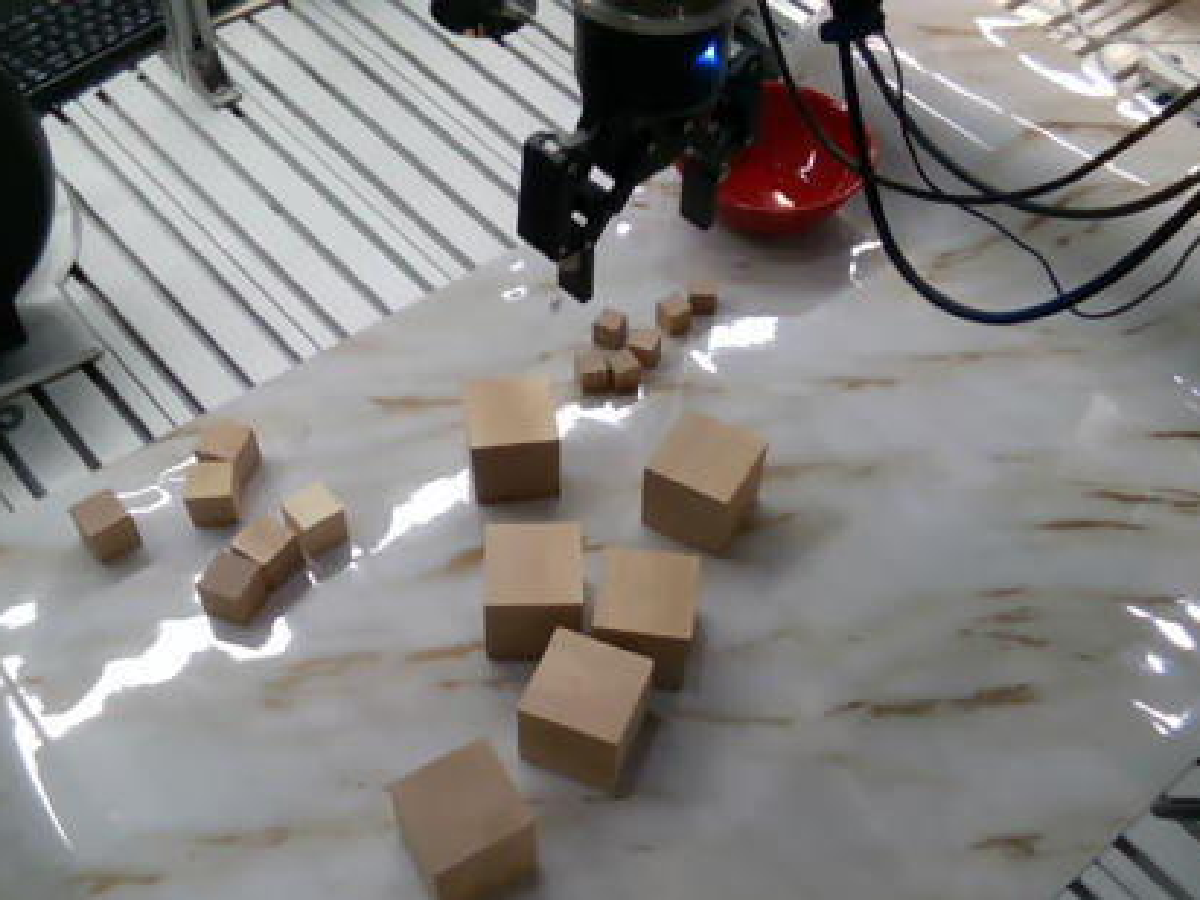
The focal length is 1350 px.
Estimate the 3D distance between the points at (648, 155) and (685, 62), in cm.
6.0
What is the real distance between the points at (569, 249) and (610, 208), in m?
0.03
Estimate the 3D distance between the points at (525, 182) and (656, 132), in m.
0.07
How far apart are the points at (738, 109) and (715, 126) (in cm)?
2.4
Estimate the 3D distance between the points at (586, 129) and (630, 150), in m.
0.03
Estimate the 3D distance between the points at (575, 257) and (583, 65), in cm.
10.1
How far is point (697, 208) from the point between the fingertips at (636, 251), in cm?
4.4
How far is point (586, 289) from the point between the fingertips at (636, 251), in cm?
4.8
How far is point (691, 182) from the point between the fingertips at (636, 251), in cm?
4.9
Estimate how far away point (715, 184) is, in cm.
73.2
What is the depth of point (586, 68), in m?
0.63
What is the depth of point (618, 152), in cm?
65.9
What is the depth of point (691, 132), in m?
0.67
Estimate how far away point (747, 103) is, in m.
0.70
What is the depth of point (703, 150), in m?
0.69
